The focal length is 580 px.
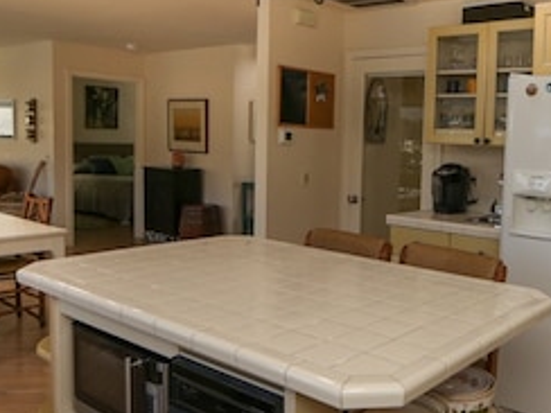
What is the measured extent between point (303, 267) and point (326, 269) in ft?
0.29

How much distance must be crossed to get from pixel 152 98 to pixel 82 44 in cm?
99

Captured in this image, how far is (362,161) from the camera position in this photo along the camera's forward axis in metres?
4.28

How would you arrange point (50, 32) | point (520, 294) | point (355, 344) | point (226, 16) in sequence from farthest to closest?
1. point (50, 32)
2. point (226, 16)
3. point (520, 294)
4. point (355, 344)

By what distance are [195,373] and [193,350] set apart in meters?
0.05

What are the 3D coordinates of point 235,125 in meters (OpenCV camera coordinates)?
(-0.36, -0.96, 6.96)

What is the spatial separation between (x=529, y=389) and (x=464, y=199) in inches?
50.2

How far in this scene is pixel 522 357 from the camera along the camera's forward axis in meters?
2.65

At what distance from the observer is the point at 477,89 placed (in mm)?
3204

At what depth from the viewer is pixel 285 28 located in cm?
388

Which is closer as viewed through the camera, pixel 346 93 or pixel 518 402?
pixel 518 402

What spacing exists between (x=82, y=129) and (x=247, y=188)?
117 inches

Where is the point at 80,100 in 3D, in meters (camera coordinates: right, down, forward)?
(-2.45, -1.45, 8.62)

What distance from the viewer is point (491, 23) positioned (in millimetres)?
3083

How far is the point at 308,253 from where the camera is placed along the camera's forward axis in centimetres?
238

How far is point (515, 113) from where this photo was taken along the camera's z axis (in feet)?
8.68

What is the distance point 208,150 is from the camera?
733 cm

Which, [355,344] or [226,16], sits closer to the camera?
[355,344]

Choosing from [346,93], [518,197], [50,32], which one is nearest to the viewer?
[518,197]

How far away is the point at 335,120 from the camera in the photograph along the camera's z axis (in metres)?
4.30

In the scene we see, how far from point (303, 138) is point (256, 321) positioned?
274 centimetres

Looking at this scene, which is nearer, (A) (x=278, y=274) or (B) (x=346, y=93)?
(A) (x=278, y=274)

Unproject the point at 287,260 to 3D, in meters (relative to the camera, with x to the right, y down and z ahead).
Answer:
(0.07, 0.20, 2.26)
